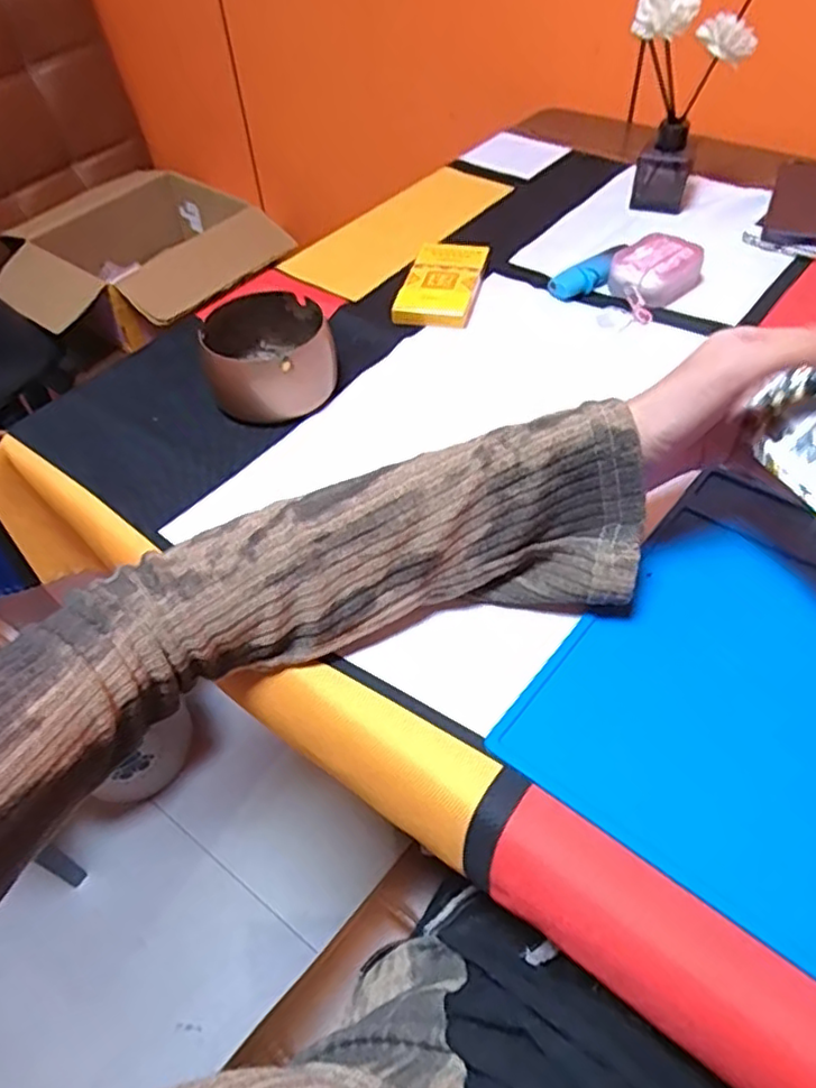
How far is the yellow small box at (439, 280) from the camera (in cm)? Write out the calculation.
Edges: (393, 322), (488, 247)
Real size ≈ 9.4 cm
Size in the image = √((488 − 393)² + (322 − 247)²) = 121 px
Focal length ≈ 700 px
Distance = focal length × real size ÷ size in the image = 700 × 9.4 ÷ 121 = 54.4 cm
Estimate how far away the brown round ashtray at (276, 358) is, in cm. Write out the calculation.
Edges: (201, 358), (337, 358)
Real size ≈ 9.1 cm
Size in the image = 337 − 201 = 136 px
Distance = focal length × real size ÷ size in the image = 700 × 9.1 ÷ 136 = 46.8 cm
